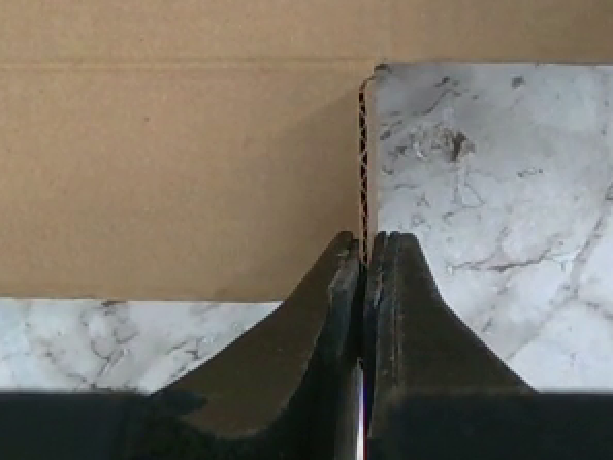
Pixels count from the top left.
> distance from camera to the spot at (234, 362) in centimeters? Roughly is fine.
9cm
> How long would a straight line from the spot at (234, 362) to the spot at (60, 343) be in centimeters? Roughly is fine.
14cm
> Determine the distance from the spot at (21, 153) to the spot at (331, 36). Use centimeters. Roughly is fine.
7cm
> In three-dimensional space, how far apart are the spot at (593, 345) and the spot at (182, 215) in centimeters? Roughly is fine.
13cm
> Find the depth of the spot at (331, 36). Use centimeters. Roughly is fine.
16cm
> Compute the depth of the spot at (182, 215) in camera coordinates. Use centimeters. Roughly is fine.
17cm
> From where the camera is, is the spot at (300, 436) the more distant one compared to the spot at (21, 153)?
no
